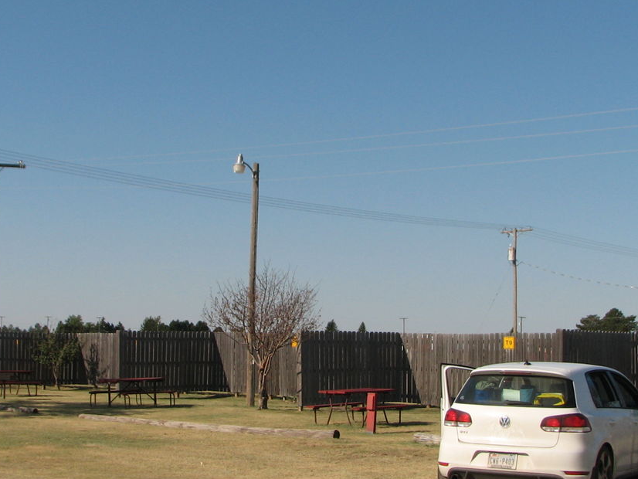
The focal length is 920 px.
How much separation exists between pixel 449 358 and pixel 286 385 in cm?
576

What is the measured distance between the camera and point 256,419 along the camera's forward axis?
823 inches

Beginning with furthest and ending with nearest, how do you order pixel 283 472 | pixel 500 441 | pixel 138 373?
pixel 138 373, pixel 283 472, pixel 500 441

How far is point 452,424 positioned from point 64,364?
27.0 metres

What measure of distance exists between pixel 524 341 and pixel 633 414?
1187 cm

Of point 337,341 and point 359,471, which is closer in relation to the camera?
point 359,471

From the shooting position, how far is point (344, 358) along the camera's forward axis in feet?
83.1

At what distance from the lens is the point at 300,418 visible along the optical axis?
2130 cm

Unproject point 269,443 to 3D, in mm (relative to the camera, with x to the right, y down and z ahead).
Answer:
(-863, 3538, 15815)

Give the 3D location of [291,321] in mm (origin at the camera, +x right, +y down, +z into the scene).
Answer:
(-781, 2315, 26014)

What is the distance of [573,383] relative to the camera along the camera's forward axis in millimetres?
10171

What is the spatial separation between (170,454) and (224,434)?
308cm

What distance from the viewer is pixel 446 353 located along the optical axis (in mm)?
25371

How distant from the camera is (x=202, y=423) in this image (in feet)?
60.5

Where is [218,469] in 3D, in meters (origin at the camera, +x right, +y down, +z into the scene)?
(-1.38, 3.17, 12.58)

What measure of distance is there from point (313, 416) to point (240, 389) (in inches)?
379

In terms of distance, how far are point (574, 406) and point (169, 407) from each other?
16.1m

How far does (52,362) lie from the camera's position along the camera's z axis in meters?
34.8

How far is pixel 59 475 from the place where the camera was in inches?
463

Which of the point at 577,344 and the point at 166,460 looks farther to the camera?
the point at 577,344

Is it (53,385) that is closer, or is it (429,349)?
(429,349)

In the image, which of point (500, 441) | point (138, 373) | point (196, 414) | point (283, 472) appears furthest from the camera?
point (138, 373)

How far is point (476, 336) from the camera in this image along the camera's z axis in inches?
970
